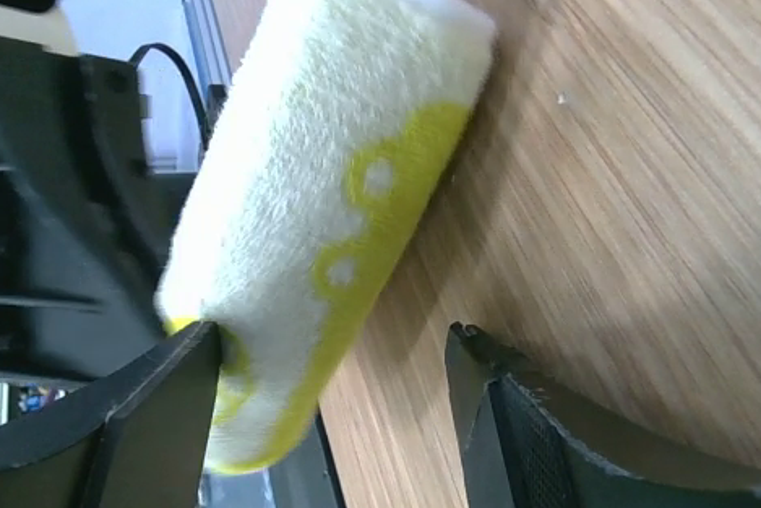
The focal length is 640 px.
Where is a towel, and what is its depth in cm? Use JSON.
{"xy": [361, 75], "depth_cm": 12.1}
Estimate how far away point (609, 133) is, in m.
0.106
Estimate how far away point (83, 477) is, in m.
0.074
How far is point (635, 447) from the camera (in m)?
0.082
